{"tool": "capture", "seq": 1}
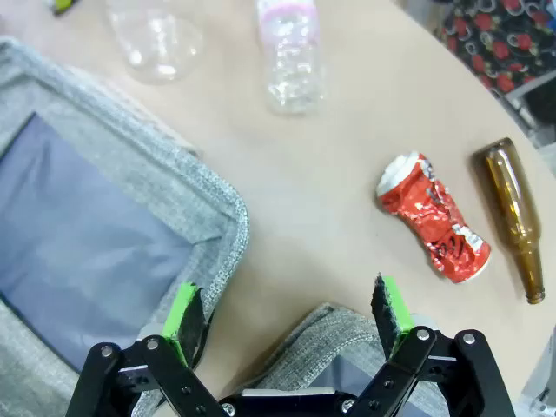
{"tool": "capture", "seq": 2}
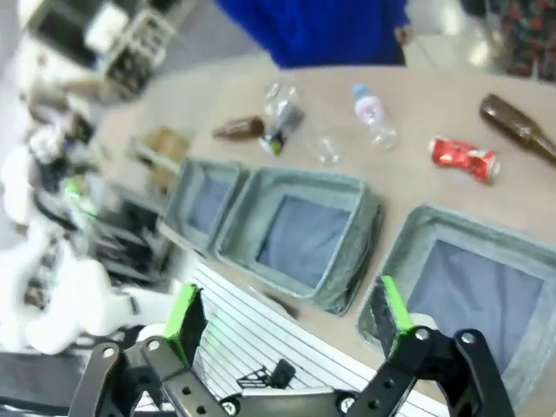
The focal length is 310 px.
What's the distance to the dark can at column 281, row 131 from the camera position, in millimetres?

774 mm

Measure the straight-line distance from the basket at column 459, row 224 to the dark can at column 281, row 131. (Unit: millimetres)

496 mm

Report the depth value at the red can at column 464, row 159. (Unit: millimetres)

453 mm

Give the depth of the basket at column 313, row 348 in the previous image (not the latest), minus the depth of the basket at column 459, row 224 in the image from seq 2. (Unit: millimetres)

-222 mm

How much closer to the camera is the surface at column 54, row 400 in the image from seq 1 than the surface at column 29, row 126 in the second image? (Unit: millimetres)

3668 mm

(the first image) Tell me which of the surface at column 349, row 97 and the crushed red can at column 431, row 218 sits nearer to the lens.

the crushed red can at column 431, row 218

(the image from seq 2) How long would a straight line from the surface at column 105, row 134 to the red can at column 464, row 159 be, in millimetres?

2600 mm

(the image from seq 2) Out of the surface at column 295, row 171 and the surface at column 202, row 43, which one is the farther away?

the surface at column 202, row 43

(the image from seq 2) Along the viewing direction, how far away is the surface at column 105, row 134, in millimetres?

2299 mm

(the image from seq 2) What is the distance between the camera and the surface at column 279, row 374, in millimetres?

733 mm

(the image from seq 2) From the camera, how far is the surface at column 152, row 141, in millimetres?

2590 mm

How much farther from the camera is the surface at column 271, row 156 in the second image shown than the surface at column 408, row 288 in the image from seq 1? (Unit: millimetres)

523 mm

